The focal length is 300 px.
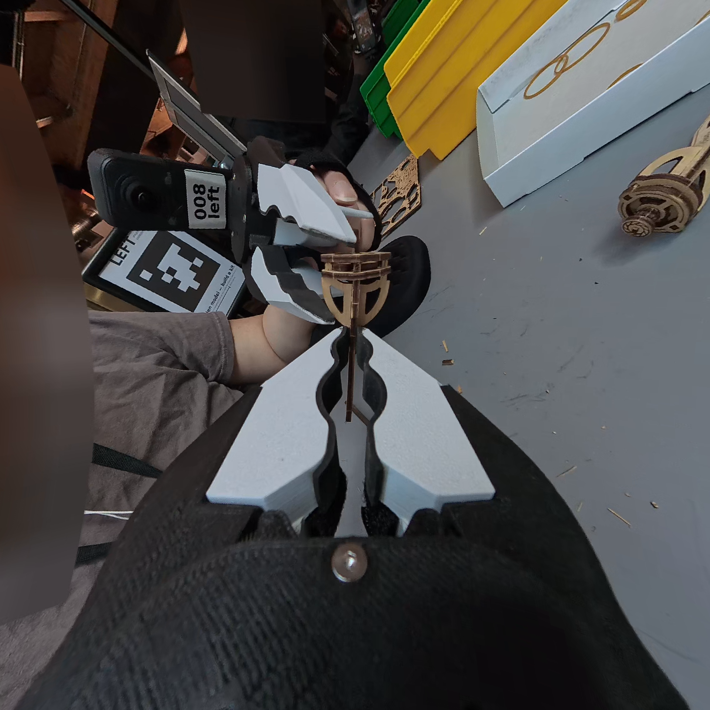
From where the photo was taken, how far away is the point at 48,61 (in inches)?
141.58

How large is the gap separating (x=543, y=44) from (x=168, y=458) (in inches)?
21.83

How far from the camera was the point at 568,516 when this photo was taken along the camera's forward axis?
60 millimetres

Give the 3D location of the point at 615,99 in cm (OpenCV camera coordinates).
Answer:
(16.0, -15.7, 18.3)

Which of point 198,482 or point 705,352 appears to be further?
point 705,352

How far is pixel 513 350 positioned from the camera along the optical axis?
0.608 ft

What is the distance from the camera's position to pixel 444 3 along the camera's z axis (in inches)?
16.02

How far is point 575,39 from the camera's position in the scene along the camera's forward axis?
28.6 cm

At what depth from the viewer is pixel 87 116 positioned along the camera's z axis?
159.50 inches

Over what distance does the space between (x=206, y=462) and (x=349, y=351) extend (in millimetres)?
80

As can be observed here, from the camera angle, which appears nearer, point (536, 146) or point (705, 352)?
point (705, 352)

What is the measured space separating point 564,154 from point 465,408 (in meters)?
0.23

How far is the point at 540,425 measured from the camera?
0.505 feet

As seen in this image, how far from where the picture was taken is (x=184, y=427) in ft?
1.07

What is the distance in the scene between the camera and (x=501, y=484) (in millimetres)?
66

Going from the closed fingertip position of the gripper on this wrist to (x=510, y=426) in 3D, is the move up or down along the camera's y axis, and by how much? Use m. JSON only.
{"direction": "down", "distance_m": 0.053}

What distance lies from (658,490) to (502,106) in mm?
401

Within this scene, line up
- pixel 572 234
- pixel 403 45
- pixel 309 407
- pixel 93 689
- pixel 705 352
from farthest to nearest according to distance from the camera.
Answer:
pixel 403 45 → pixel 572 234 → pixel 705 352 → pixel 309 407 → pixel 93 689

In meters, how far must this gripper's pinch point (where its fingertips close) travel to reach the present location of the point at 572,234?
0.16

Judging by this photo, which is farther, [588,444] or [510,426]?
[510,426]

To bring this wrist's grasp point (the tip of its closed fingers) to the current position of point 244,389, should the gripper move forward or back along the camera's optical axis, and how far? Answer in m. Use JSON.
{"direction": "forward", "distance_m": 0.303}

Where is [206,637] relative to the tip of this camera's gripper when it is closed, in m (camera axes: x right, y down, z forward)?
(-0.019, 0.053, -0.111)

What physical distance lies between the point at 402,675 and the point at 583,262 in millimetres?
214

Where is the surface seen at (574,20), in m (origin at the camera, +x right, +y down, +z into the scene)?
(0.203, -0.309, 0.275)

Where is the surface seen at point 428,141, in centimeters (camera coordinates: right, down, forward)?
(9.0, -26.4, 36.7)

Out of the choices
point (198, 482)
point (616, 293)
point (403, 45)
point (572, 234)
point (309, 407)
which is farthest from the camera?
point (403, 45)

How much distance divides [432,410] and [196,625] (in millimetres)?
67
